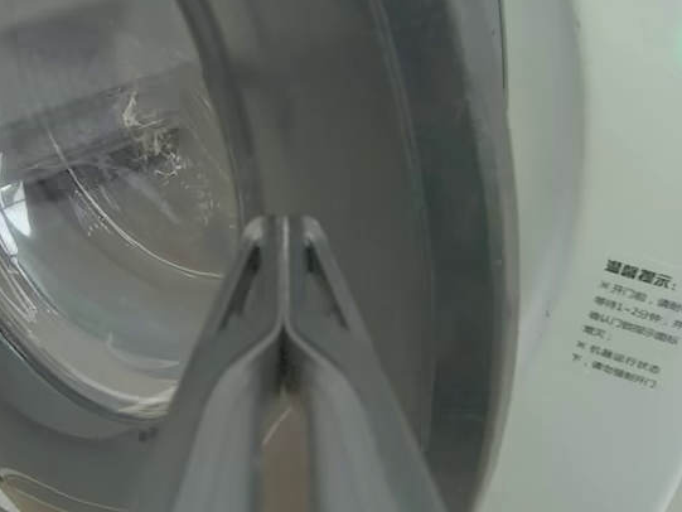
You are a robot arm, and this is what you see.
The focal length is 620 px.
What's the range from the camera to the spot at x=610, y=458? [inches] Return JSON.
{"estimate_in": 10}
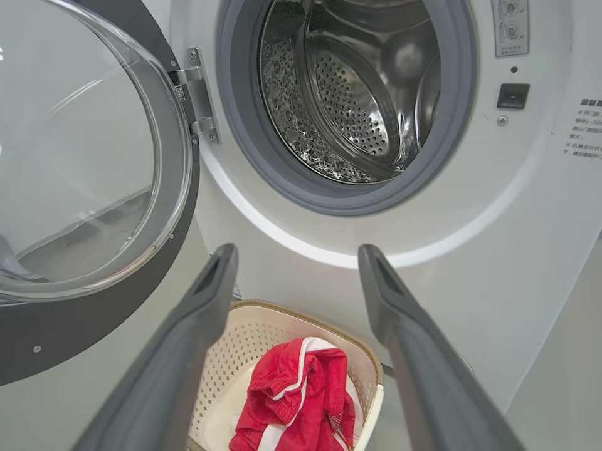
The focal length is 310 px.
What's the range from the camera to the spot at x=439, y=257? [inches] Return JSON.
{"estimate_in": 15}
